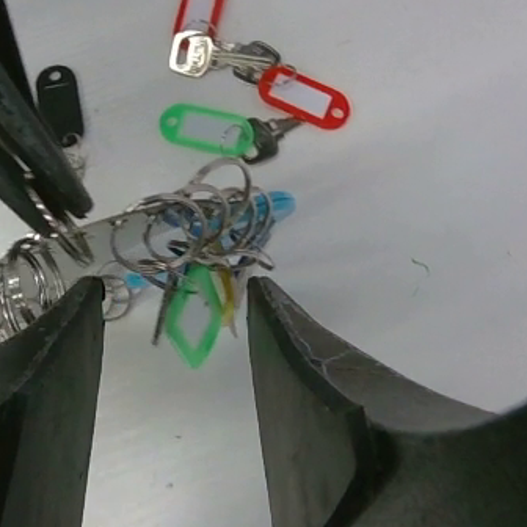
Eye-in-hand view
How far are the fingers' ends from the green tagged key at (192, 126)? A rough figure will do.
Approximately 17 centimeters.
My fingers vs the red tag at (286, 90): how far apart, left to right? A rough figure will do.
Right by 5 centimeters.
How far must the end effector move forward until its tips are level with the red tag at (286, 90)? A rough figure will do.
Approximately 17 centimeters.
